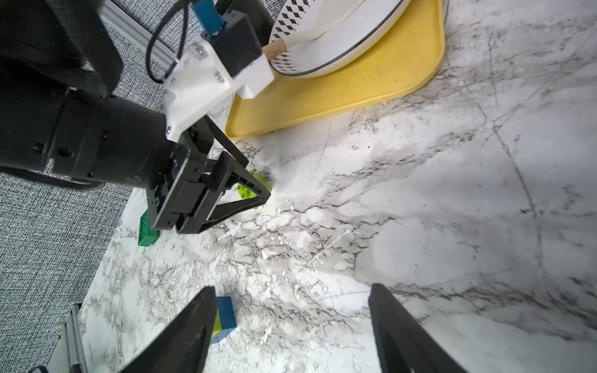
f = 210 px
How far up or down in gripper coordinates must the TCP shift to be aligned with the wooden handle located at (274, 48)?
up: 11.1cm
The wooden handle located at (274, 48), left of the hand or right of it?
left
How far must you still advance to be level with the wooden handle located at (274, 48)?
26.0cm
